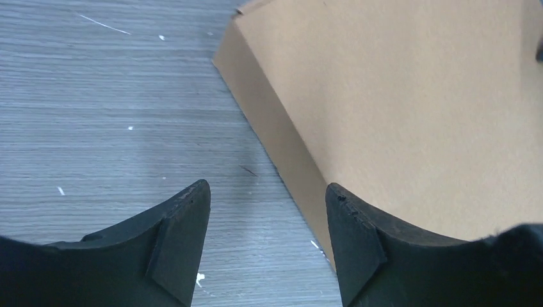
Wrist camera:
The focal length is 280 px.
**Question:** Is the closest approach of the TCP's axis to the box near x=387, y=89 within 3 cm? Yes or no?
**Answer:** no

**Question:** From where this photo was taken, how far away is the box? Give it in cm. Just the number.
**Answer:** 16.6

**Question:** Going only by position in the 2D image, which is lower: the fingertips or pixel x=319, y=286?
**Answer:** pixel x=319, y=286

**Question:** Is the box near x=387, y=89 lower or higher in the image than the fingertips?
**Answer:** higher

